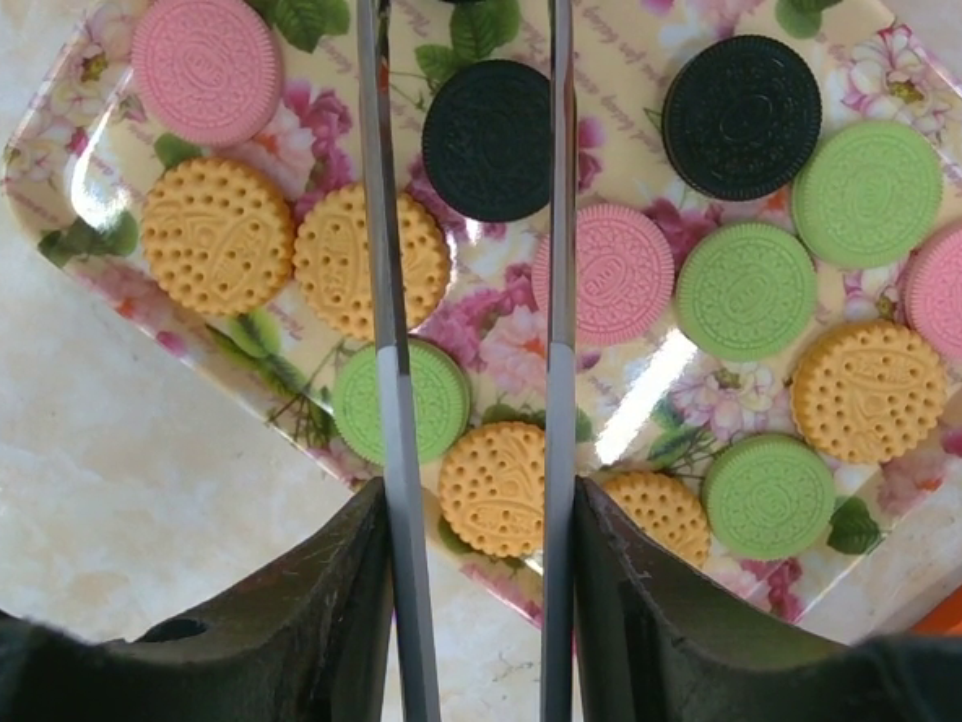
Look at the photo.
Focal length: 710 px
Picture this frame reflected across its vertical center line. On which side of the pink cookie at pixel [205, 60], left or right, does the black cookie at pixel [741, 106] land? Return JSON.
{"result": "left"}
Counting everything to the gripper's left as seen by the camera, is the orange cookie at pixel [330, 244] one of the things counted? Return JSON.
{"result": "yes"}
If the image were flipped so that left becomes right, which side of the orange cookie at pixel [330, 244] would the black cookie at pixel [741, 106] be on, left or right? Return JSON.
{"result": "left"}
Were the photo printed and hung upside down on a wall, which of the pink cookie at pixel [205, 60] or the orange cookie at pixel [330, 244] would be seen nearer the ceiling? Return JSON.
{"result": "the orange cookie"}
